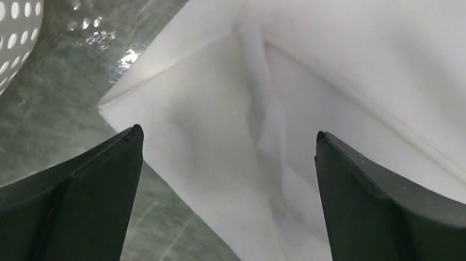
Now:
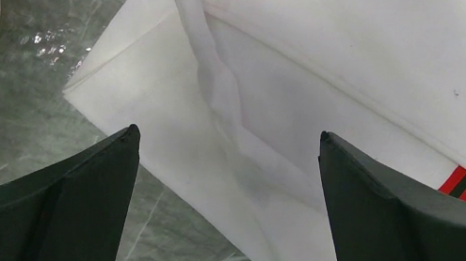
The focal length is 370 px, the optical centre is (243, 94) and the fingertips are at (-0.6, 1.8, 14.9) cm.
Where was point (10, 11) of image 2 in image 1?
[53, 15]
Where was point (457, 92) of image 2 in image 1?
out of view
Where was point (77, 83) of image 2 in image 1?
[115, 98]
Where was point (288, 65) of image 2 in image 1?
[347, 104]
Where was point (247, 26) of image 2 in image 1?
[307, 59]
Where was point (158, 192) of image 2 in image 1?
[186, 218]
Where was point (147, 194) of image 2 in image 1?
[175, 218]
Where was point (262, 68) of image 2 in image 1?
[317, 105]
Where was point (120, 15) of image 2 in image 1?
[168, 30]
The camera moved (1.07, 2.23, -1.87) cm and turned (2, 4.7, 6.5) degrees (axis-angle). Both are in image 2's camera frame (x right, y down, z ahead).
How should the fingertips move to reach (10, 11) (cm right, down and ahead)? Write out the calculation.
In image 1: (53, 15)
Lens distortion: small
Corrected for the turn = (53, 15) rotated by (-2, -4.7, -6.5) degrees = (7, 50)
Shift in y = 50 − 11 = 39 px
Pixels from centre = 50 − 94 = -44 px
Depth = (focal length × move down − pixels from centre × move ahead) ÷ shift = (370 × 2.23 − (-44) × (-1.87)) ÷ 39 = (825.1 − 82.28) ÷ 39 = 742.82 ÷ 39 = 19.0 cm
Right of the camera ≈ -12.1 cm
Down from the camera ≈ -4.3 cm
From the fingertips = (right, down, depth) − fingertips = (-12.1, -4.3, 19.0) − (-0.6, 1.8, 14.9) = (-11.5, -6.1, 4.1) cm
Between the fingers? no
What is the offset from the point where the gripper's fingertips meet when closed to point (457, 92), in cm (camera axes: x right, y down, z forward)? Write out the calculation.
In image 1: out of view, so can't triangulate
Depth by eye ≈ 22.4 cm
Right of the camera = (x − centre x) × depth ÷ focal length = (457 − 243) × 22.4 ÷ 370 = 13.0 cm
Down from the camera = (y − centre y) × depth ÷ focal length = (92 − 94) × 22.4 ÷ 370 = -0.1 cm
From the fingertips = (right, down, depth) − fingertips = (13.0, -0.1, 22.4) − (-0.6, 1.8, 14.9) = (13.6, -1.9, 7.5) cm
Between the fingers? no
